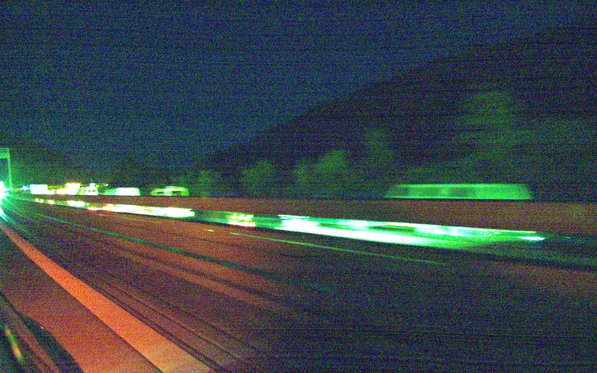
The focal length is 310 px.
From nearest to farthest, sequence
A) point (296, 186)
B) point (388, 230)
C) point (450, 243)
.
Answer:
point (450, 243) < point (388, 230) < point (296, 186)

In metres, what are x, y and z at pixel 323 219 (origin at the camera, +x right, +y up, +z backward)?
(1.63, -1.80, -17.03)

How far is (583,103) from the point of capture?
201 feet

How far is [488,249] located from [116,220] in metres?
27.4

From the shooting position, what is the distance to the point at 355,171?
103 feet

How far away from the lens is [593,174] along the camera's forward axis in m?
22.2

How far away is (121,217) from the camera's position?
2680cm

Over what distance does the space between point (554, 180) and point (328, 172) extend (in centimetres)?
1760

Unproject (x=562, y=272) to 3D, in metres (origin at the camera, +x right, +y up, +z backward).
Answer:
(1.26, -0.39, -1.45)

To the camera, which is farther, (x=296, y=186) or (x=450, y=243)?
(x=296, y=186)

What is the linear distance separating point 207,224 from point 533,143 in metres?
24.0

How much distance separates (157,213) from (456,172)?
23569mm

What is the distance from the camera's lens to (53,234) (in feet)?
33.9

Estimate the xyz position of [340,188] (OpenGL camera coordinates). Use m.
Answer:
(4.55, -0.30, -30.09)

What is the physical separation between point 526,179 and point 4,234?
31.2 metres

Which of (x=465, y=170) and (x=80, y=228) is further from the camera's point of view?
(x=465, y=170)

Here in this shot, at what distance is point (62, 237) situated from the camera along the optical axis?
30.9 ft

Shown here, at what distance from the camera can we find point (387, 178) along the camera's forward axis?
27.5 meters

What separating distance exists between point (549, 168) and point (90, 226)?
29.3 metres

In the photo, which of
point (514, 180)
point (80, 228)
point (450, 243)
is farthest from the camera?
point (514, 180)

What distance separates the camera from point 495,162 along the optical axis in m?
22.8

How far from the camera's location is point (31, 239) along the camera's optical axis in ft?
32.5

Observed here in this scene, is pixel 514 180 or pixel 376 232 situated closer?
pixel 376 232
